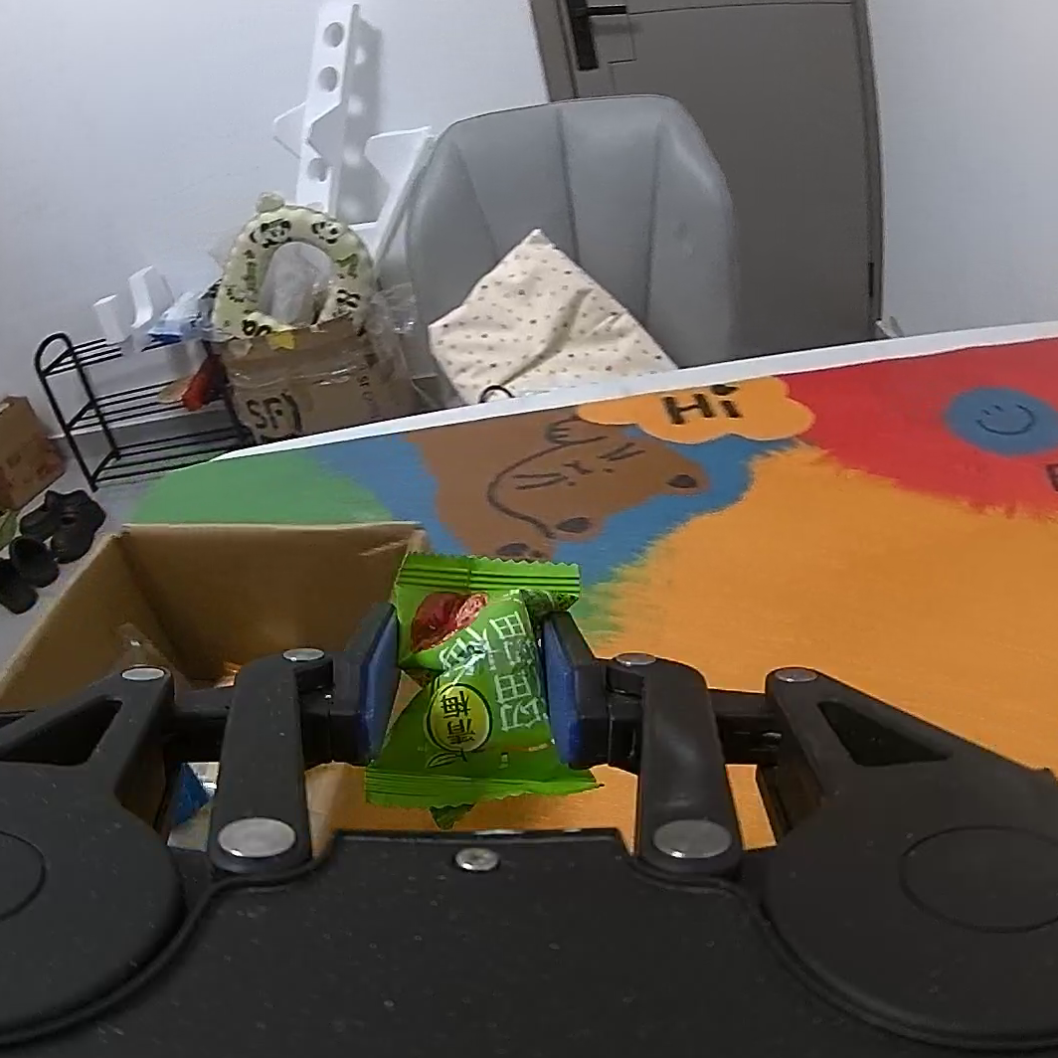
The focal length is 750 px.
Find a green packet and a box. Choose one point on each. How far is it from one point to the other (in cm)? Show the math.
Green packet: pixel (468, 739), depth ≈ 12.4 cm
Box: pixel (331, 376), depth ≈ 181.2 cm
Offset in the image plane ≈ 42.0 cm
Depth offset = 181.2 − 12.4 = 168.8 cm
Straight-line distance = √(offset in the image plane² + depth offset²) = √(42.0² + 168.8²) = 173.9 cm
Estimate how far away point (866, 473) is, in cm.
40.8
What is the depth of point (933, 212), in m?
1.46
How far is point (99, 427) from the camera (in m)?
2.30
